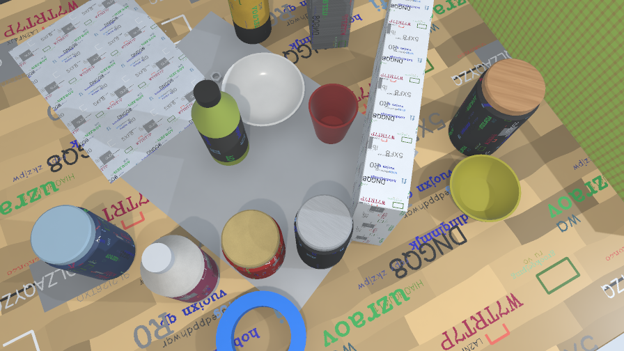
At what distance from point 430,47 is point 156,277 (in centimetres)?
54.7

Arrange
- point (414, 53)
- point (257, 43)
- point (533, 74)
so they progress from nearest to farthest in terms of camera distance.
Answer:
1. point (414, 53)
2. point (533, 74)
3. point (257, 43)

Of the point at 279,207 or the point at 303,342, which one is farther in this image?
the point at 279,207

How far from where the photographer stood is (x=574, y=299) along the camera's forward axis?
2.062ft

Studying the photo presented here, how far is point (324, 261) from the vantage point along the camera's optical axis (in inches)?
22.35

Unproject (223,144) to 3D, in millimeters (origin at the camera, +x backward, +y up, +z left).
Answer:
(-613, 41, 117)

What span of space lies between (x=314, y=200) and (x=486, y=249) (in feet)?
0.933

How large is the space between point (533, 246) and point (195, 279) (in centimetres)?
46.0

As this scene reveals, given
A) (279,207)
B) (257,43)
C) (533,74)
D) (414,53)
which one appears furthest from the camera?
(257,43)

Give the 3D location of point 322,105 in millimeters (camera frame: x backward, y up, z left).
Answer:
(-680, 102, -16)

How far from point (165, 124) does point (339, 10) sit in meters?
0.310

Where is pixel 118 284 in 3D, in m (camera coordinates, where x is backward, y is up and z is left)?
(-0.631, -0.148, 0.262)

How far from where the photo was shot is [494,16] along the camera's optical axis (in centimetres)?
92.6

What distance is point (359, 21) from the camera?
2.536 ft

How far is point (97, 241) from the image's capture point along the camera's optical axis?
52.8 centimetres

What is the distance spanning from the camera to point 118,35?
2.494ft

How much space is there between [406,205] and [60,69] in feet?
1.956

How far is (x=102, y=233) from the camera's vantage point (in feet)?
1.759

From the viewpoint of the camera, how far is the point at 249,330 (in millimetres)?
613

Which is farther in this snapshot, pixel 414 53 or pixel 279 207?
pixel 279 207

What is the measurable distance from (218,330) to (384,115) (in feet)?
1.112

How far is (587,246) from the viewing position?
652mm
